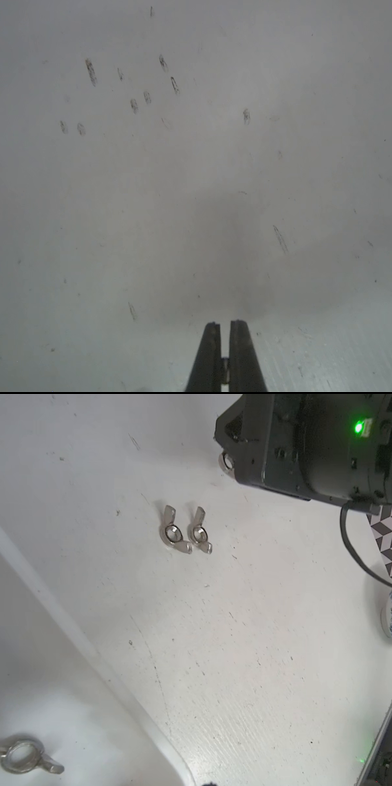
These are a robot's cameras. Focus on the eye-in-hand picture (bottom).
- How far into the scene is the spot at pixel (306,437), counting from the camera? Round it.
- About 0.15m.
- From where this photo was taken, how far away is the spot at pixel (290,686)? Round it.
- About 0.26m.
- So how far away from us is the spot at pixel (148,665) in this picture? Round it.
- About 0.20m.
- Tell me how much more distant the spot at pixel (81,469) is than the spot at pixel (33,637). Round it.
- About 0.03m.
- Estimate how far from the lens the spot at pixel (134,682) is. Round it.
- About 0.19m.
